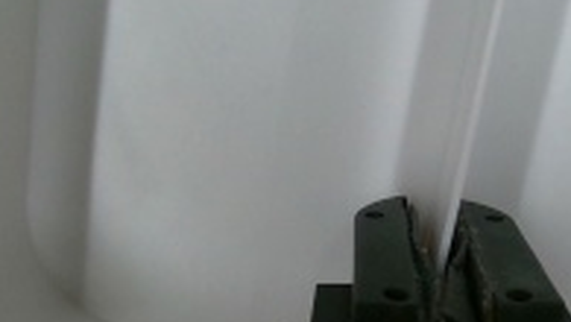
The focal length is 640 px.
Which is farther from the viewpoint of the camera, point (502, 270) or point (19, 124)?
point (19, 124)

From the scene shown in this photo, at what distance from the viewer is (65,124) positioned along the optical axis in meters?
0.106

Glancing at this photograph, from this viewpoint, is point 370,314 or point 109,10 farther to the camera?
point 109,10

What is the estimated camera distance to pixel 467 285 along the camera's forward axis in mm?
82

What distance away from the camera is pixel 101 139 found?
0.108 metres

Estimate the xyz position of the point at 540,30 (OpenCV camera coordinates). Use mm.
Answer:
(39, -20, 96)

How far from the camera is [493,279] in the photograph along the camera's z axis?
2.83 inches

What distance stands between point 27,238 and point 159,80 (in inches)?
1.27

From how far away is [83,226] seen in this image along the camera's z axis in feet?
0.356

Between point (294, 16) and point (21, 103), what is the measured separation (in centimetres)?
4.2

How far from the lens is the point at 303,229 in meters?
0.104

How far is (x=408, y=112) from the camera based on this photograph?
0.320ft

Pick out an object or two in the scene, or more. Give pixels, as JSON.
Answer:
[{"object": "thin white divider wall", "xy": [475, 60]}]

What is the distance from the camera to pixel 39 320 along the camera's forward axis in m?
0.101

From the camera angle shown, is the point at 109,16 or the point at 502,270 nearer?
the point at 502,270

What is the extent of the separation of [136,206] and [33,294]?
0.067 ft

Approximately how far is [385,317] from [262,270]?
37mm

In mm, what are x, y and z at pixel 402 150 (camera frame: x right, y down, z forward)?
(18, -2, 98)
